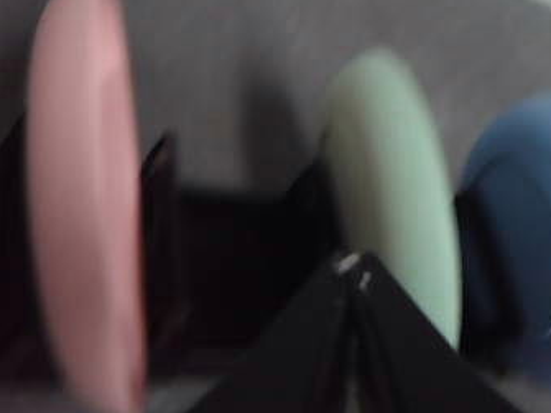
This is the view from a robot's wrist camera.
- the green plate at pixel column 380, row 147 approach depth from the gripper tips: 22.4 centimeters
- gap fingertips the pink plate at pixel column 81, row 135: 15.3 centimeters
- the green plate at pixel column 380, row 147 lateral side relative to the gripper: right
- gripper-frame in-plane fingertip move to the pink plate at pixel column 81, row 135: 9.0 centimeters left, 2.6 centimeters down
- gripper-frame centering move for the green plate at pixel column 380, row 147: 1.3 centimeters right, 7.7 centimeters down
